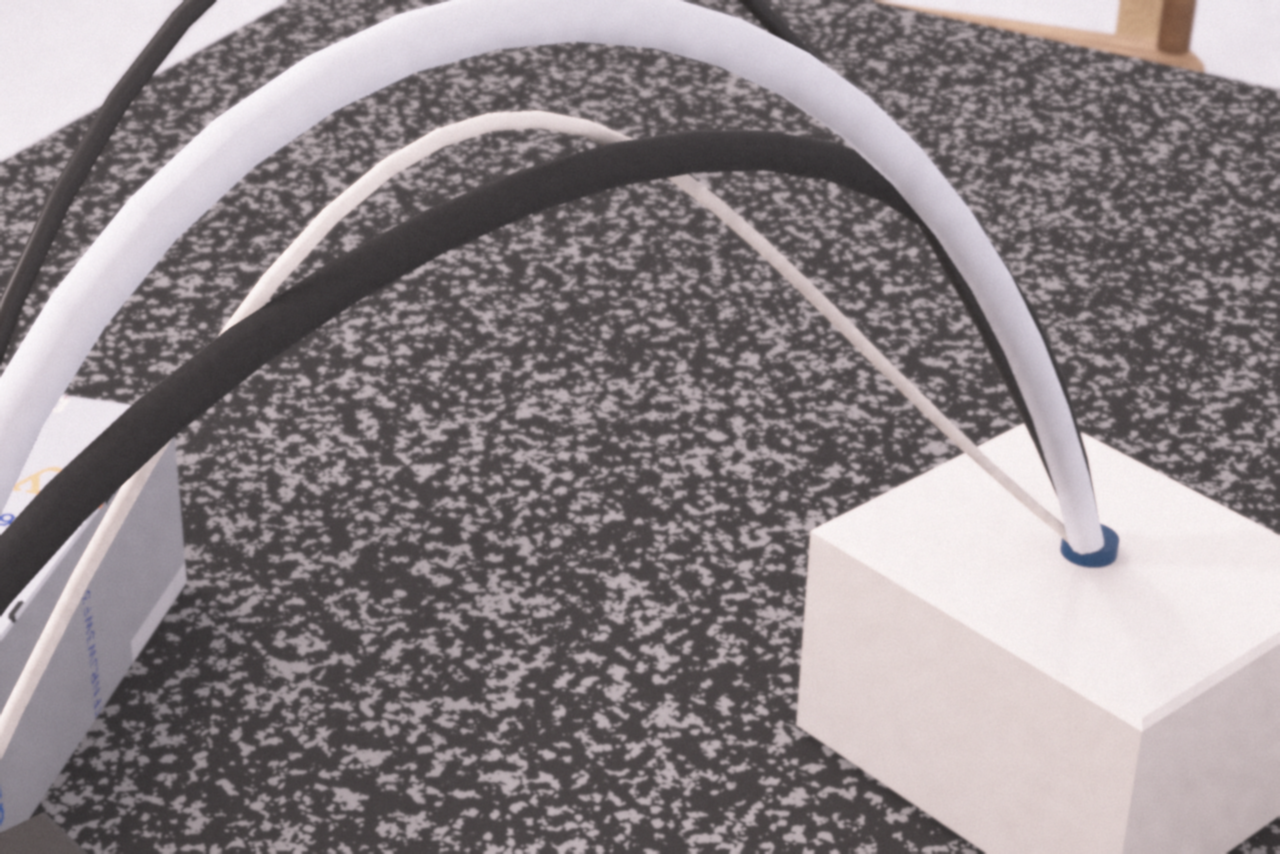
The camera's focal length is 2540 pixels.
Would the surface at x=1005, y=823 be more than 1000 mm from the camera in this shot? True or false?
False.
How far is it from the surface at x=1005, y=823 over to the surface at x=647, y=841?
Roughly 99 mm.
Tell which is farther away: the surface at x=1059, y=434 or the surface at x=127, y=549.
The surface at x=127, y=549.
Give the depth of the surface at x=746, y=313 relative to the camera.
Roughly 965 mm.
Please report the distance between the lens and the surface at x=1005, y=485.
Roughly 670 mm.
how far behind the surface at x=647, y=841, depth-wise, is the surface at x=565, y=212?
Roughly 329 mm.
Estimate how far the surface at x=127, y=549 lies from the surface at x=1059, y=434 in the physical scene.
Roughly 282 mm.
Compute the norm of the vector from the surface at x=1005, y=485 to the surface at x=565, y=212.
Roughly 399 mm.
